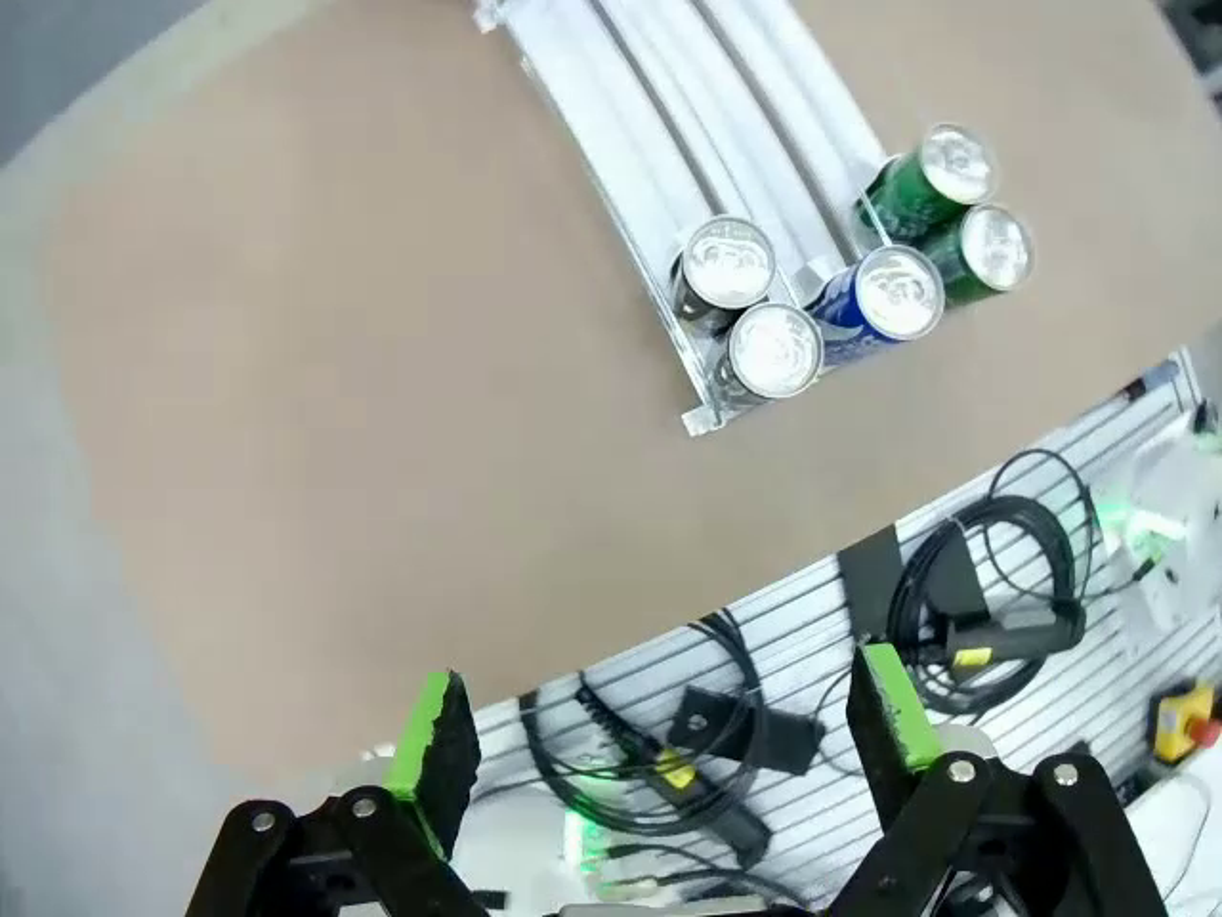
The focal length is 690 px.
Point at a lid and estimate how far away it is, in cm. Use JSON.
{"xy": [728, 256], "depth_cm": 35.6}
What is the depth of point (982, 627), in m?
0.60
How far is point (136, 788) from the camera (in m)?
1.14
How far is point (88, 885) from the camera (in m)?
1.24
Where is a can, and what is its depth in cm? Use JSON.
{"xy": [884, 300], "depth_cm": 33.9}
